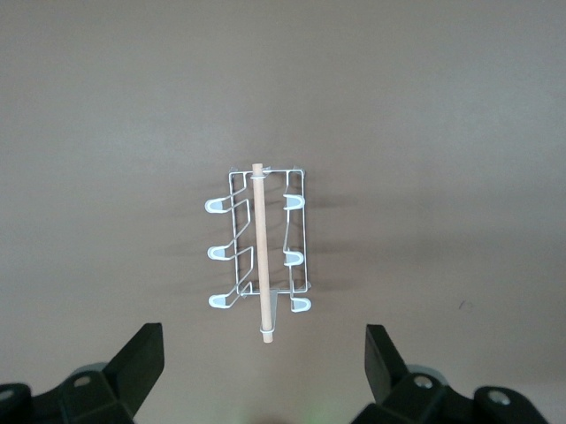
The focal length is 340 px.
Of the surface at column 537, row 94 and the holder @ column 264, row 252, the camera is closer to the holder @ column 264, row 252.
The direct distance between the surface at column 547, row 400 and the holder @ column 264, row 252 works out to 671 mm.
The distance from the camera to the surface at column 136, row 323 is 667 mm.
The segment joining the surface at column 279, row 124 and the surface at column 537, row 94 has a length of 453 mm.
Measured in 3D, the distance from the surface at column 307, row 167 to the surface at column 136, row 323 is 448 mm.
